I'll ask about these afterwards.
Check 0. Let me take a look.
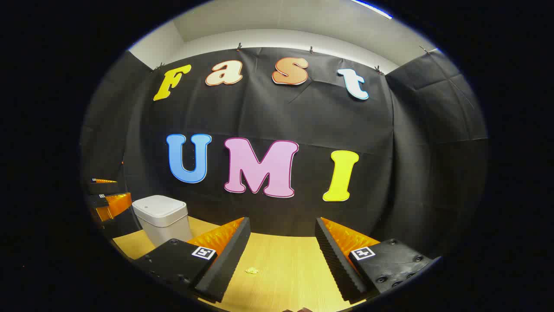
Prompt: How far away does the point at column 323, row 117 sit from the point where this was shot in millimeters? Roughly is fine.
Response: 593 mm

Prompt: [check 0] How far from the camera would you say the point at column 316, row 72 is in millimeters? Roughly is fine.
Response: 611 mm

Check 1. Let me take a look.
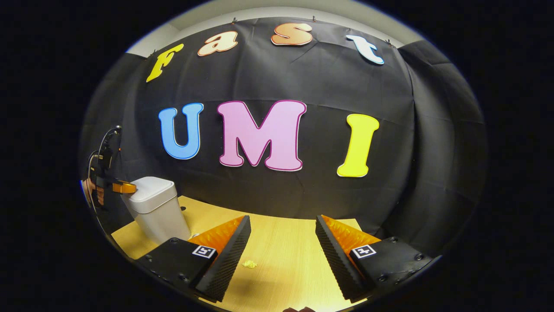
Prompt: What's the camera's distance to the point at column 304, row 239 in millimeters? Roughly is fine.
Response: 458 mm

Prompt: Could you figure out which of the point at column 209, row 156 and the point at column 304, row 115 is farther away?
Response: The point at column 209, row 156

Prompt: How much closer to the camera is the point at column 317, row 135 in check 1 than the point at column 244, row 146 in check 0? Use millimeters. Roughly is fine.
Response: 135 mm

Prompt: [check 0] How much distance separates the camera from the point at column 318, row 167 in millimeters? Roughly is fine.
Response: 591 mm

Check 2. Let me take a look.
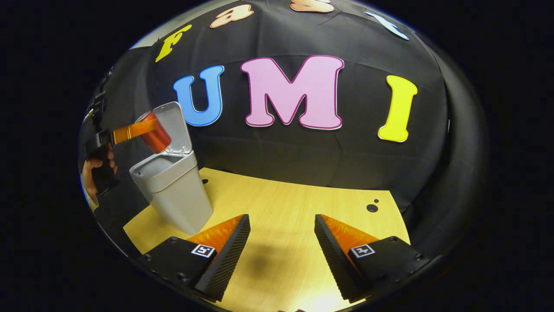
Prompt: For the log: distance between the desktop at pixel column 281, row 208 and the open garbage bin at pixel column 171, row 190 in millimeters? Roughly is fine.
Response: 368 mm

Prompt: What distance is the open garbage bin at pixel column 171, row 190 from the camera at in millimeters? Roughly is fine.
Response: 271 mm

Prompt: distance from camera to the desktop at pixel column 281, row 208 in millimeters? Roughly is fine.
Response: 471 mm

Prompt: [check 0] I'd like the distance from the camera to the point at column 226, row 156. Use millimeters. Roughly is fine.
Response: 604 mm

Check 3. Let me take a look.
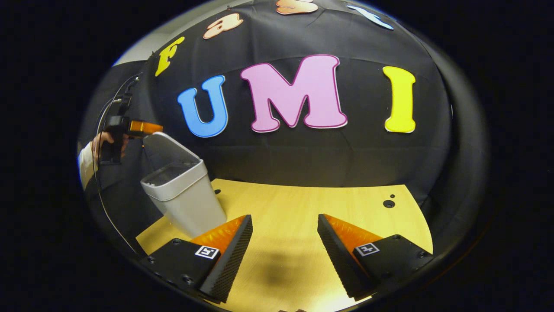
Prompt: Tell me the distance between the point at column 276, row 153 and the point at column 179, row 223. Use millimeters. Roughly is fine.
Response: 442 mm

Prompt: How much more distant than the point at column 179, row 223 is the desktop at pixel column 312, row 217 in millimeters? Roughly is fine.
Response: 133 mm

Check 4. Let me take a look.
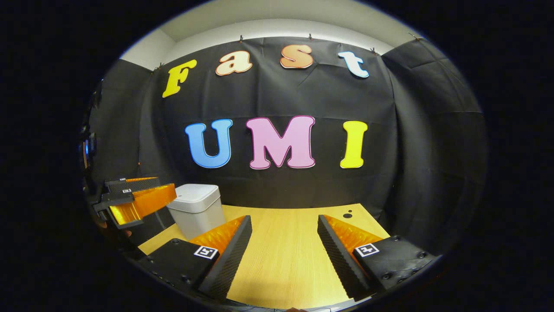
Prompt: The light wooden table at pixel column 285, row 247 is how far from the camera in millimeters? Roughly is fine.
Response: 454 mm

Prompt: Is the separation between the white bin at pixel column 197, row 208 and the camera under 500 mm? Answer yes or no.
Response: Yes

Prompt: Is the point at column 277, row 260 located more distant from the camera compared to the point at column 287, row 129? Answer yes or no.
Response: No

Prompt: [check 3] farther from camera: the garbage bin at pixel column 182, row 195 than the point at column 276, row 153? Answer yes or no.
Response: No

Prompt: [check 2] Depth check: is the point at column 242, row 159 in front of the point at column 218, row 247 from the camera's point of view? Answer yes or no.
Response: No

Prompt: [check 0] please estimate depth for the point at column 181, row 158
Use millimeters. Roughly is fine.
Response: 603 mm

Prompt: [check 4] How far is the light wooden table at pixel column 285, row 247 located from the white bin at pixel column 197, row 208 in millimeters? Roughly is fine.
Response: 378 mm

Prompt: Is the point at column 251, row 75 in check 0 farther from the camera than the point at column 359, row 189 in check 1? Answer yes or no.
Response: Yes

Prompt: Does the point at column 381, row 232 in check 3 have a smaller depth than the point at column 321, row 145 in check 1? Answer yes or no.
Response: Yes

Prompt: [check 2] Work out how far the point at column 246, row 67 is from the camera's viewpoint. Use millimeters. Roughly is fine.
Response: 361 mm

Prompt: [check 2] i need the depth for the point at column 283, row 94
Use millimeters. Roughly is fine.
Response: 387 mm

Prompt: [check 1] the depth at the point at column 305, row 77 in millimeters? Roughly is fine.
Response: 416 mm

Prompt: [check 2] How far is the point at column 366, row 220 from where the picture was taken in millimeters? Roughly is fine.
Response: 371 mm

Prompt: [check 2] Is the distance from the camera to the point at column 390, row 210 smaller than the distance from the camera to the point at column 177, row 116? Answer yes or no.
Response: No

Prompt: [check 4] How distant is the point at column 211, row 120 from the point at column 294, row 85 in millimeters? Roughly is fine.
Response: 474 mm

